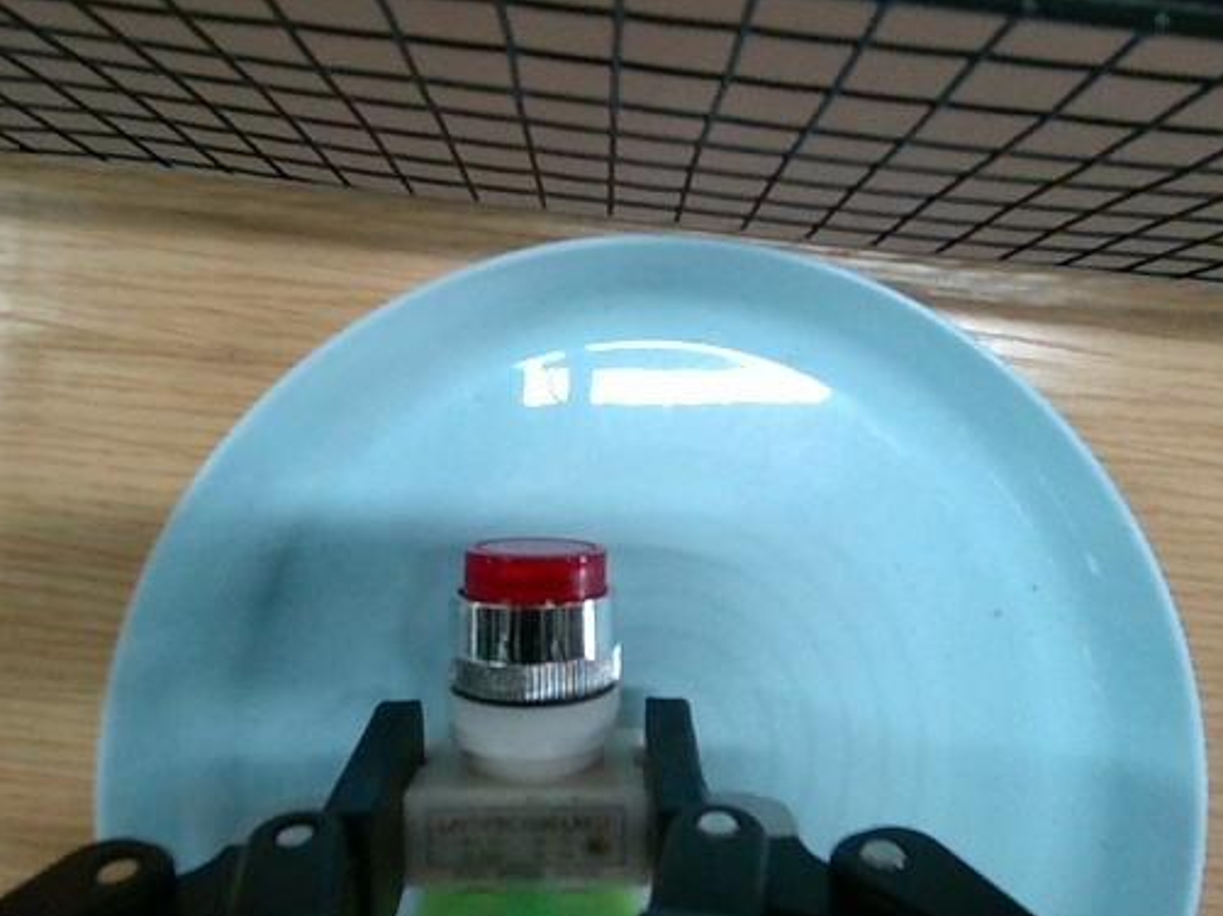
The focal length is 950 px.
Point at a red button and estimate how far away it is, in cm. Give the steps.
Location: (512, 571)
Edges: (466, 572), (605, 572)
Apparent size = 605 − 466 = 139 px
True size ≈ 2.2 cm
Depth = focal length × true size ÷ apparent size = 950 × 2.2 ÷ 139 = 15.0 cm
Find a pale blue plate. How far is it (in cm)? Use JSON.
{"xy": [890, 581], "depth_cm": 17.7}
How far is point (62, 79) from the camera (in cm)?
14.8
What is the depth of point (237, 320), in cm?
17.9
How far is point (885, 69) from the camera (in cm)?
14.9
